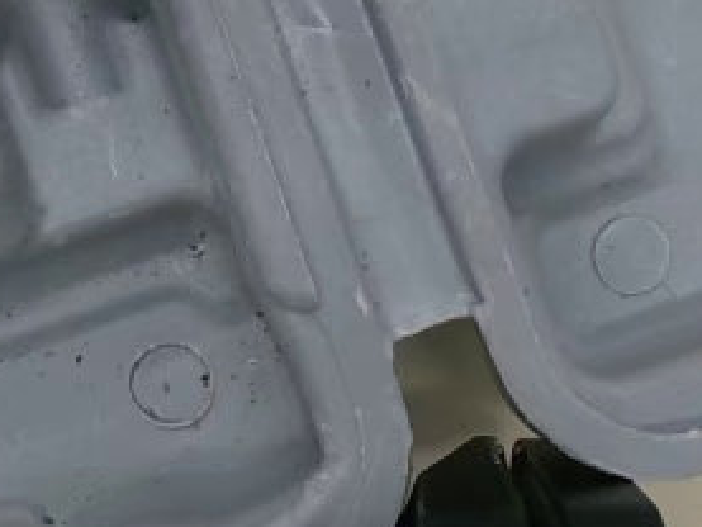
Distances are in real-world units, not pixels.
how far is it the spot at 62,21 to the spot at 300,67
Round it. 0.02 m
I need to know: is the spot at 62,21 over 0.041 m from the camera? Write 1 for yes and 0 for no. 1
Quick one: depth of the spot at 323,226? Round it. 0.09 m
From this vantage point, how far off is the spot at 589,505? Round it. 0.08 m
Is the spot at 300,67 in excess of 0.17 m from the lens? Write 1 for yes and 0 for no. 0
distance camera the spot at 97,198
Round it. 0.09 m
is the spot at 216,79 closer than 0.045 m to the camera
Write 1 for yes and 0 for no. 0
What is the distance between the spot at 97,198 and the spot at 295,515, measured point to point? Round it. 0.03 m
